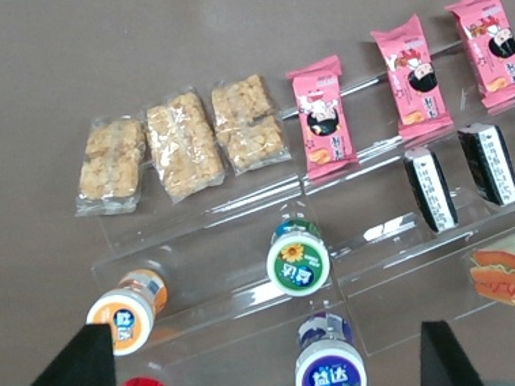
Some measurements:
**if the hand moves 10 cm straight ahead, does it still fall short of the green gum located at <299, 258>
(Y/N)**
Y

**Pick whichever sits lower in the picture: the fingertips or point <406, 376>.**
point <406, 376>

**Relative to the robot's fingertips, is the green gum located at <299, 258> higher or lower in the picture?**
higher

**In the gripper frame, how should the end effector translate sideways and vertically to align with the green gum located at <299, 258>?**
right by 0.3 cm, down by 8.3 cm

